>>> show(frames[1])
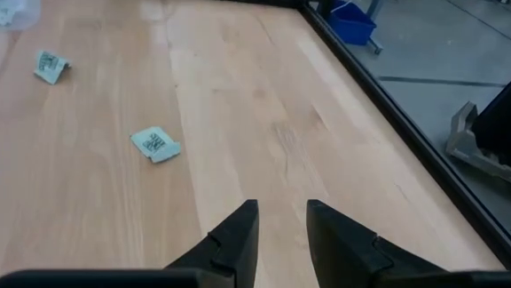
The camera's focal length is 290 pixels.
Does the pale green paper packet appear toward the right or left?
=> left
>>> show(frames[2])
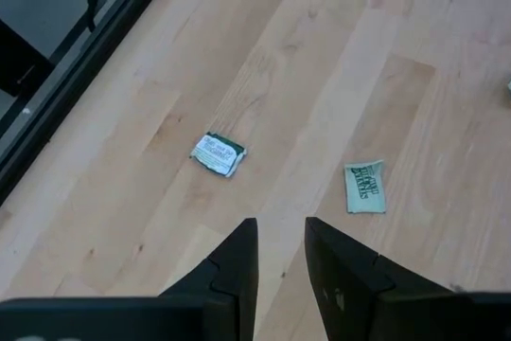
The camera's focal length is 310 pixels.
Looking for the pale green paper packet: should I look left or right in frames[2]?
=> right
